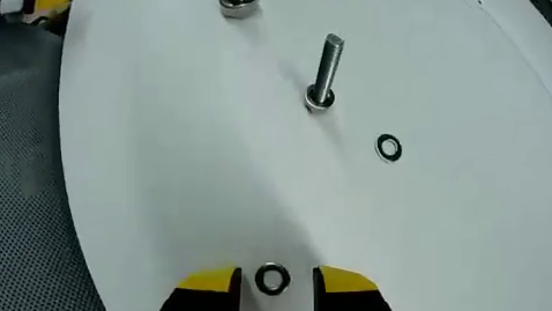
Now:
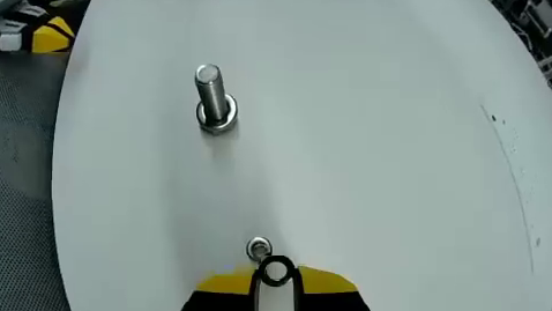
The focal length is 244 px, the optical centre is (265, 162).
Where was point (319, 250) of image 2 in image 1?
[387, 99]
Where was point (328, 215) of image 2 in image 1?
[380, 69]
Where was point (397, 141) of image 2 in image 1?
[408, 16]
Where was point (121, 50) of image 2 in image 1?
[124, 4]
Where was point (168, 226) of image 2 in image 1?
[218, 111]
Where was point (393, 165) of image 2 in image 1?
[414, 31]
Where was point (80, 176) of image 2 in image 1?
[98, 108]
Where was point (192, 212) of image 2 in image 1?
[244, 90]
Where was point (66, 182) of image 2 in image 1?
[81, 122]
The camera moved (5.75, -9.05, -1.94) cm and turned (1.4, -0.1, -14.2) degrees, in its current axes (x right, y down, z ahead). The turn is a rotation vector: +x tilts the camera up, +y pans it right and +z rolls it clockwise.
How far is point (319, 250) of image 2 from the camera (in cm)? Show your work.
In image 1: (387, 99)
Lens distortion: too large to triangulate
Depth by eye ≈ 18.4 cm
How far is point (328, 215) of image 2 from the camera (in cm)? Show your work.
In image 1: (380, 69)
Lens distortion: too large to triangulate
Depth by eye ≈ 19.3 cm
